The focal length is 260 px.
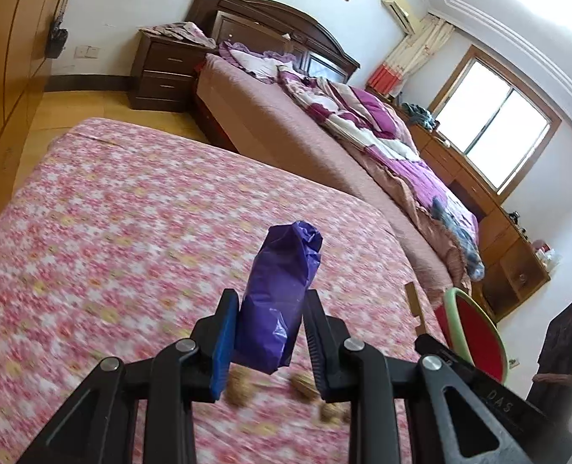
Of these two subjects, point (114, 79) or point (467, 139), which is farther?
point (467, 139)

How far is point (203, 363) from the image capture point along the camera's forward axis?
7.2 cm

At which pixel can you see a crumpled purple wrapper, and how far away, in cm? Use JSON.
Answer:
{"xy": [281, 289], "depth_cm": 11.4}

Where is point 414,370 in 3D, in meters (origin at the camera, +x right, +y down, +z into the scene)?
(0.044, 0.046, 0.070)

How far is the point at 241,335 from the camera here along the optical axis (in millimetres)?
104

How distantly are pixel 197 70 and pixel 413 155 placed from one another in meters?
1.752

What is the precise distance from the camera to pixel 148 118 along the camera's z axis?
53.45 inches

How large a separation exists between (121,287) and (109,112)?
5.291 ft

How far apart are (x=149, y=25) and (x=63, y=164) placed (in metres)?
1.802

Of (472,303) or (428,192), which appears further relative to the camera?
(428,192)

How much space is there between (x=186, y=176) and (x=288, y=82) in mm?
1602

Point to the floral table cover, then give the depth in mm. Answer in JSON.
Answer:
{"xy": [116, 246], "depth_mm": 184}

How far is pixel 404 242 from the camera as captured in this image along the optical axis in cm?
79.7

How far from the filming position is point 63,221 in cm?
16.4

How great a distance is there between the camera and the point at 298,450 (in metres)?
0.142

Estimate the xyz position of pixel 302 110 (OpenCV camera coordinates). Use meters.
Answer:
(0.098, -0.672, 1.330)

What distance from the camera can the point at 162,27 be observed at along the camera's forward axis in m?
1.155

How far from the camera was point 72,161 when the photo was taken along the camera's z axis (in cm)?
20.8

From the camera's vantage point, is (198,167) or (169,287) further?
(198,167)
